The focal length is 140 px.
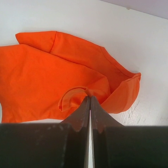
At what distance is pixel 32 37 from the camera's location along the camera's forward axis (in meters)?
0.43

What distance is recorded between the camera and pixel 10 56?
17.87 inches

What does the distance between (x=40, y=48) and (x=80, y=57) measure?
0.13 metres

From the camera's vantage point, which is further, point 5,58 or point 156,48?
point 5,58

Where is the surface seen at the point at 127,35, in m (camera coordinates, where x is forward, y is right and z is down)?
(0.388, 0.127, -0.141)

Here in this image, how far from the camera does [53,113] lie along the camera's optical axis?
0.42 metres

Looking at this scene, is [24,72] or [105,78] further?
[24,72]

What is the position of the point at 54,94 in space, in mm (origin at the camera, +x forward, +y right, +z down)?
(422, -89, 33)

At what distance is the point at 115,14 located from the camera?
1.305 feet

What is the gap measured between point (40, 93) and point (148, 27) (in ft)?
1.23

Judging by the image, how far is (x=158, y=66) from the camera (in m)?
0.37

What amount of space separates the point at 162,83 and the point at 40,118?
1.230 ft

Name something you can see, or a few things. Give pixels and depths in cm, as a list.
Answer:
- orange t-shirt (37,80): 43.4 cm

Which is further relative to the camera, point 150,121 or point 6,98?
point 6,98

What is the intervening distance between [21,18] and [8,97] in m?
0.26

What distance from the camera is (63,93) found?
0.42m

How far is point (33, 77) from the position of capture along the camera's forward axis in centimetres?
43.7

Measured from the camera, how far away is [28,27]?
1.487 ft
